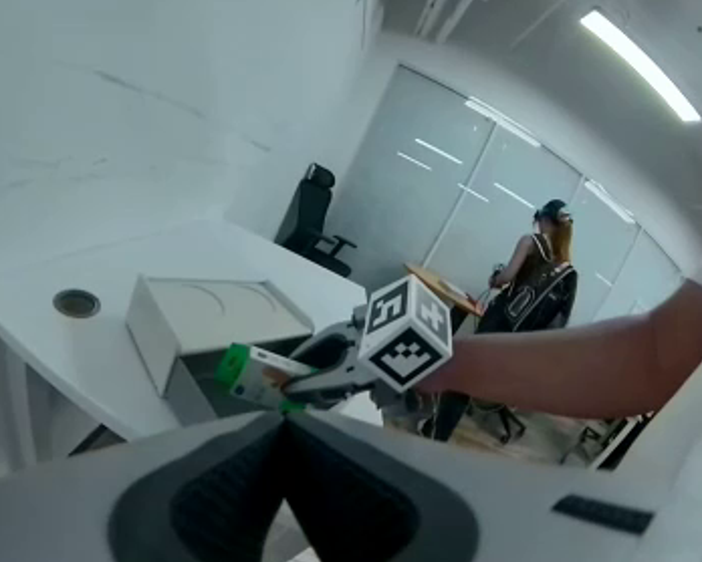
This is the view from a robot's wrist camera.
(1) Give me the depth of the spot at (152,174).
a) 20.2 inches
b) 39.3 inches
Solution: a)
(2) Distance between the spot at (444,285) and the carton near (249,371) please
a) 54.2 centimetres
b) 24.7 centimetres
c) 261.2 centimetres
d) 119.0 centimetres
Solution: c)
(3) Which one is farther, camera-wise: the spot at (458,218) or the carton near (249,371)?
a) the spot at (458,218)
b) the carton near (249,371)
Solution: a)
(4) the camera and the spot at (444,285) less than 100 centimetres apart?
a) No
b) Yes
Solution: a)
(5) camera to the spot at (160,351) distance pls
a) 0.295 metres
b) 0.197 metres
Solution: a)
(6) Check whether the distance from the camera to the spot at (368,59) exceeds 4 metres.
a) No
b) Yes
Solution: a)
